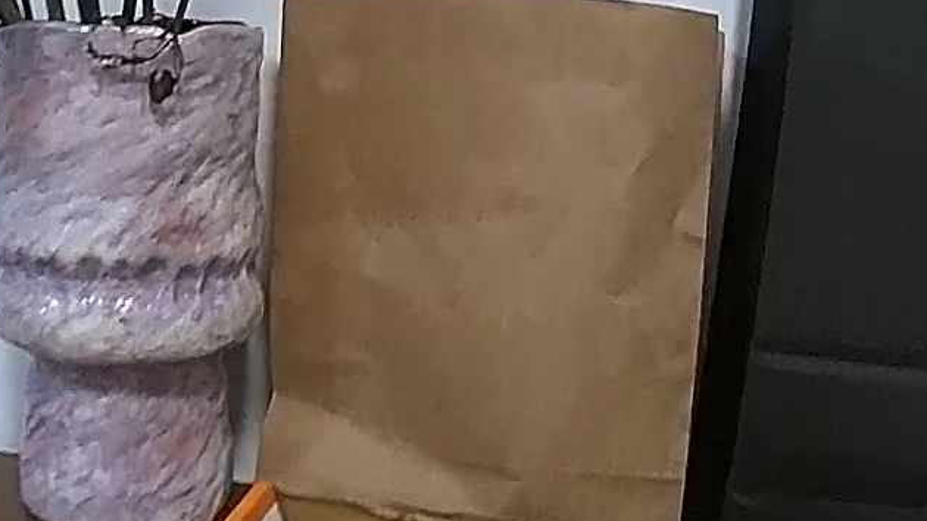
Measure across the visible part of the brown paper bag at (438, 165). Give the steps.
Physical span: about 20.5 cm
Endpoints: (275, 152), (707, 188)
Span in the image = sqrt((707 - 275)^2 + (188 - 152)^2) = 433 px
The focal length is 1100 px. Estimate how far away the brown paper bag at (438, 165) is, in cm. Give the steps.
Distance from the camera = focal length * physical span / span in the image = 1100 * 20.5 / 433 = 52.1 cm
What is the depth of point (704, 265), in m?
0.497
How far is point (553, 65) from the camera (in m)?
0.478
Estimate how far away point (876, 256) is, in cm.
43.8
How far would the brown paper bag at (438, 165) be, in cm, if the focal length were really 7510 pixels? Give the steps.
Distance from the camera = focal length * physical span / span in the image = 7510 * 20.5 / 433 = 355.6 cm
